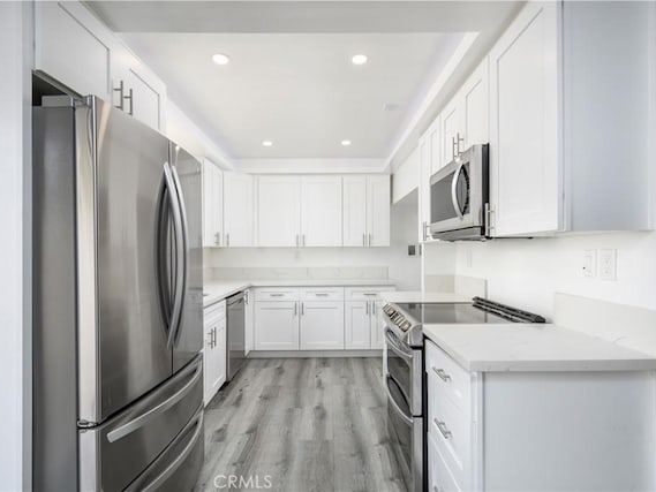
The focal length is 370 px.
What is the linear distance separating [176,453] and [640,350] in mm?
1823

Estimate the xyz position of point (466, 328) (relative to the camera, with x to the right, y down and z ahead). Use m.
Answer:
(0.60, 0.36, 1.58)

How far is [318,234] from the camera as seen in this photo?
14.9 feet

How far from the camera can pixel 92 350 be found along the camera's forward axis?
1.18 meters

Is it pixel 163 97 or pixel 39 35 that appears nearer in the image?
pixel 39 35

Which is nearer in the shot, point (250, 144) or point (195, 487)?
point (195, 487)

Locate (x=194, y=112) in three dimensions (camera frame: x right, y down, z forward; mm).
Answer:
(-1063, -1065, 2923)

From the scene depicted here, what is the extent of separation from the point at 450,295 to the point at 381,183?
7.05ft

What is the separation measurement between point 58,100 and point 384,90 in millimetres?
1946

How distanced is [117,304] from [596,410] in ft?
5.28

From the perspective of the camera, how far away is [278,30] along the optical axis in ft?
5.20

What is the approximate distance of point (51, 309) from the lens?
117cm

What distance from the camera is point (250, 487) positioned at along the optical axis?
1934 mm

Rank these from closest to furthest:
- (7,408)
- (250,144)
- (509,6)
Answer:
(7,408) → (509,6) → (250,144)

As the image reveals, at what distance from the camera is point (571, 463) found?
45.0 inches

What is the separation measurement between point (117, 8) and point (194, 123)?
1.71 m

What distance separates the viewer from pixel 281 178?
453 cm

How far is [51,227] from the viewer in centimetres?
117

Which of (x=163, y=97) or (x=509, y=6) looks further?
(x=163, y=97)

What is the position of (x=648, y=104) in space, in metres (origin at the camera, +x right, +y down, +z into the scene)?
(1.04, -0.46, 1.17)

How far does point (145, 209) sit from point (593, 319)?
1.77 meters

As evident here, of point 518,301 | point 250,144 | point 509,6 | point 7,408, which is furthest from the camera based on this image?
point 250,144

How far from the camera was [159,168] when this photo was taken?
4.87 ft
